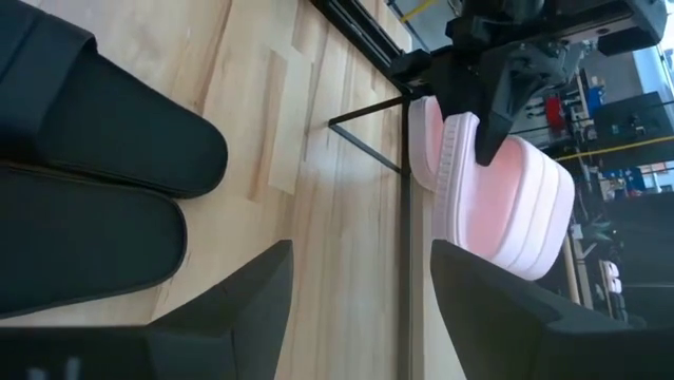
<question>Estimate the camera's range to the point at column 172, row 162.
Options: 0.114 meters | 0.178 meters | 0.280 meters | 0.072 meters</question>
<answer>0.280 meters</answer>
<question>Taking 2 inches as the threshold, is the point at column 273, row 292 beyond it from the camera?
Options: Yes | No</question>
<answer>Yes</answer>
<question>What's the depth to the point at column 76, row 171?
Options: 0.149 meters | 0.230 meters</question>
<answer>0.230 meters</answer>
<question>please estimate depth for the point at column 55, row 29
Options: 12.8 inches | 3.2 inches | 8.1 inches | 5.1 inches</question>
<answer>8.1 inches</answer>
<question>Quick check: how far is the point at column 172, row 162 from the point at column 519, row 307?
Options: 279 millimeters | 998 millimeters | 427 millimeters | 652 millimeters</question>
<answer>279 millimeters</answer>
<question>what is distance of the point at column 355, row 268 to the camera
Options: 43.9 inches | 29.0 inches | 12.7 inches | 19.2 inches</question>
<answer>19.2 inches</answer>
